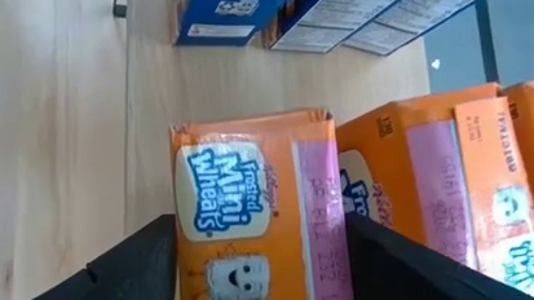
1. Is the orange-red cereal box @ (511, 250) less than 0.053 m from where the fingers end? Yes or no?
no
